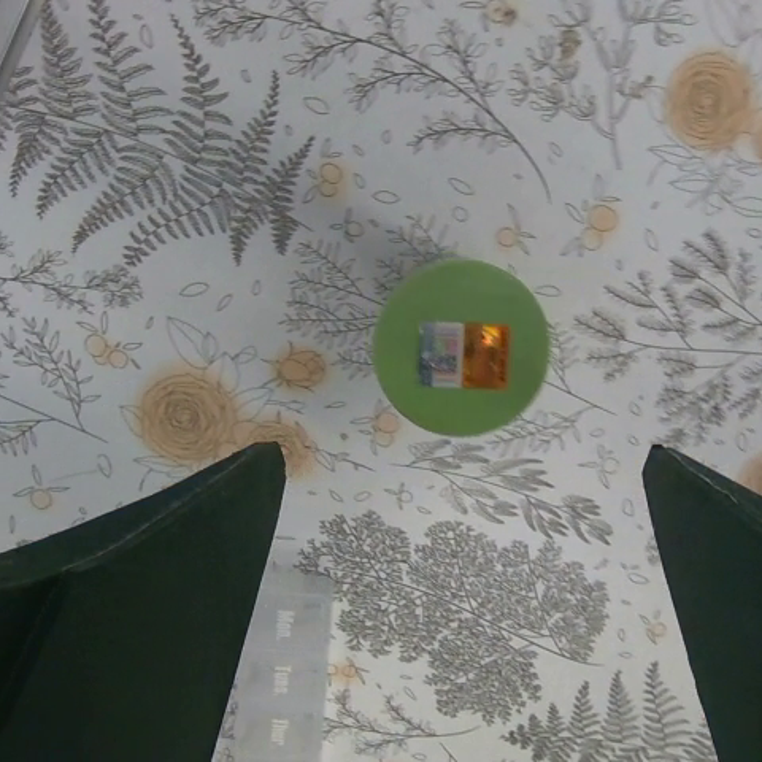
Is the green bottle @ (462,346) left or right of the gripper, and by how much? Answer in a sentence.
Answer: The off-center distance of the green bottle @ (462,346) from the gripper centerline is 0.1 cm left.
Along the approach axis only, how far from the fingertips to the green bottle @ (462,346)? Answer in a sentence.
Answer: Moving straight along its axis, the tool tip reaches the level of the green bottle @ (462,346) after 3.5 cm.
